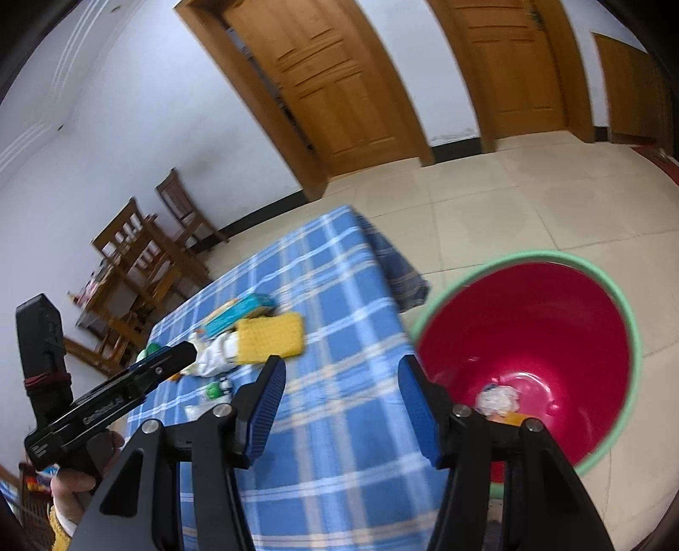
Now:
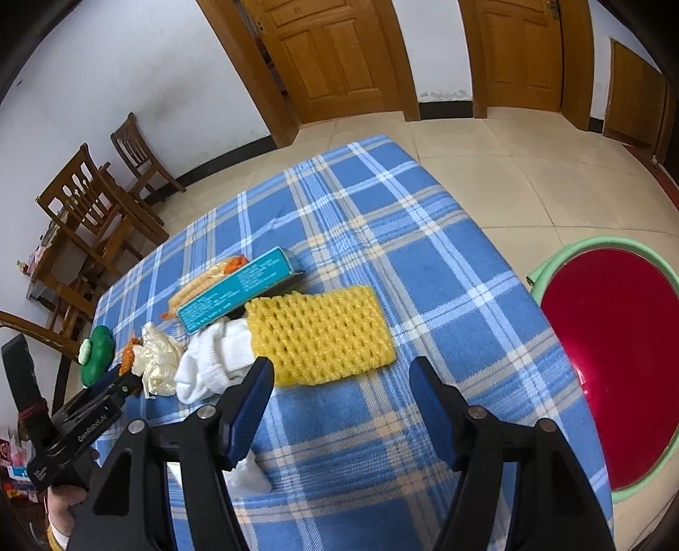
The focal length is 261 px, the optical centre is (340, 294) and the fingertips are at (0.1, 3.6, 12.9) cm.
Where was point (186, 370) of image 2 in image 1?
[205, 357]
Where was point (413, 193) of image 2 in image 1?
[346, 251]
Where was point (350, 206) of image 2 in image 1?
[308, 264]
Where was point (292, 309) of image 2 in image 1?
[260, 324]
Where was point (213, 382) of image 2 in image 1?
[218, 362]
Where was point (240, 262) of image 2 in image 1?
[237, 300]
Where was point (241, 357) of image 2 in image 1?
[233, 350]
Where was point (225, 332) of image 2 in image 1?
[228, 337]
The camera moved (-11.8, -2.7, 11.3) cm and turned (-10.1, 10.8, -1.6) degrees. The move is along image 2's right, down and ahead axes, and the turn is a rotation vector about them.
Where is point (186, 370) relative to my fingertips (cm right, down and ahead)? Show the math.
In image 1: (205, 357)
Lens distortion: noticeable, but triangulation still works here
Without the rotation = (205, 357) rotated by (10.1, -10.8, 1.6) degrees = (139, 310)
Disparity in y = 310 − 370 = -60 px
Pixels from centre = 310 − 294 = 16 px
Depth = (focal length × move down − pixels from centre × move ahead) ÷ disparity = (261 × (-2.7) − 16 × 11.3) ÷ (-60) = (-704.7 − 180.8) ÷ (-60) = -885.5 ÷ (-60) = 14.8 cm
Right of the camera ≈ -10.3 cm
Down from the camera ≈ 5.1 cm
From the fingertips = (right, down, depth) − fingertips = (-10.3, 5.1, 14.8) − (0.1, 3.6, 12.9) = (-10.4, 1.5, 1.9) cm
If I closed now, would that point be between the fingertips? no
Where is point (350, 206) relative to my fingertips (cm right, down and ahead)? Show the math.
In image 1: (308, 264)
Lens distortion: small
Without the rotation = (308, 264) rotated by (10.1, -10.8, 1.6) degrees = (255, 212)
Disparity in x = 255 − 350 = -95 px
Pixels from centre = 255 − 340 = -85 px
Depth = (focal length × move right − pixels from centre × move ahead) ÷ disparity = (261 × (-11.8) − (-85) × 11.3) ÷ (-95) = (-3079.8 − (-960.5)) ÷ (-95) = -2119.3 ÷ (-95) = 22.3 cm
Right of the camera ≈ 0.9 cm
Down from the camera ≈ -7.9 cm
From the fingertips = (right, down, depth) − fingertips = (0.9, -7.9, 22.3) − (0.1, 3.6, 12.9) = (0.8, -11.5, 9.4) cm
If I closed now, would that point be between the fingertips? no
